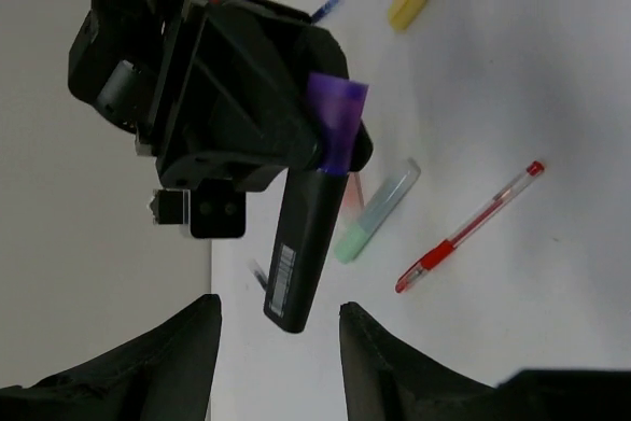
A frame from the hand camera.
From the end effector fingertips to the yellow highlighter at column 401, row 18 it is three hundred fifty-four millimetres.
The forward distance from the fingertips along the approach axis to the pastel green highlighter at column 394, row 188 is two hundred eight millimetres.
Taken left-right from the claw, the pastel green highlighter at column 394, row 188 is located ninety-three millimetres to the right.
